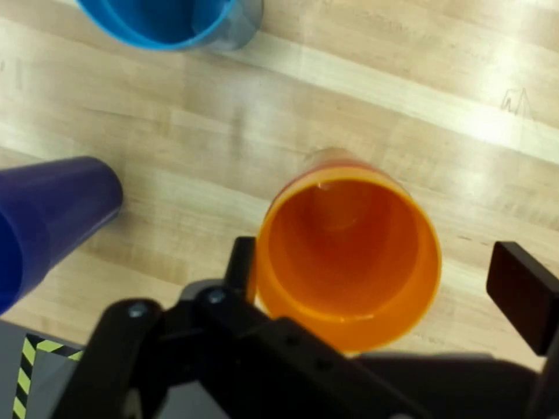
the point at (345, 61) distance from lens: 0.342 meters
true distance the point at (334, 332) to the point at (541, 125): 0.257 meters
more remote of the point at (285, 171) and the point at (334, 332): The point at (285, 171)
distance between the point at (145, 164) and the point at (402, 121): 0.225 meters
